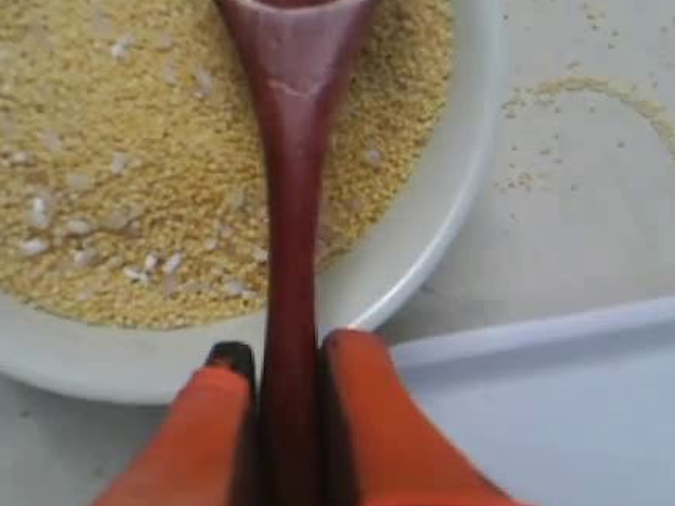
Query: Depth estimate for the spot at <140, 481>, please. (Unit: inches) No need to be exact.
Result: 3 in.
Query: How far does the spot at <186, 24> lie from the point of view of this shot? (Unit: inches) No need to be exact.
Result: 6 in.
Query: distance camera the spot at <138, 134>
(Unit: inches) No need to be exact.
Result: 5 in.
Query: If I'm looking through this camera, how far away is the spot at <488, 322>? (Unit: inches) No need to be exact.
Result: 8 in.
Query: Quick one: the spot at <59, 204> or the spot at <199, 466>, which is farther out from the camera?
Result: The spot at <59, 204>.
